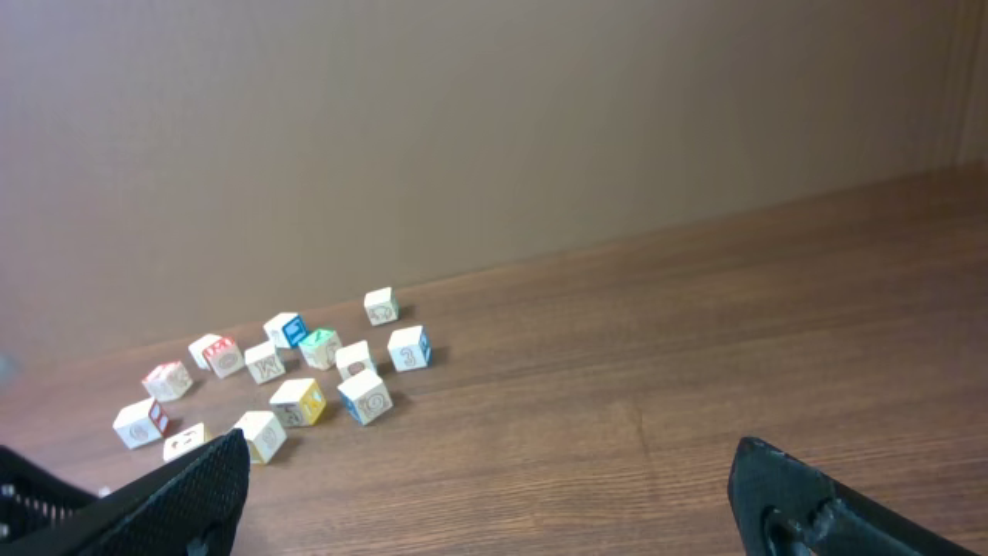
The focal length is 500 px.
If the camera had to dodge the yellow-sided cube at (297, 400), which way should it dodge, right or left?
right

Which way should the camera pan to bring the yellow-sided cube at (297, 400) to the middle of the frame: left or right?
left

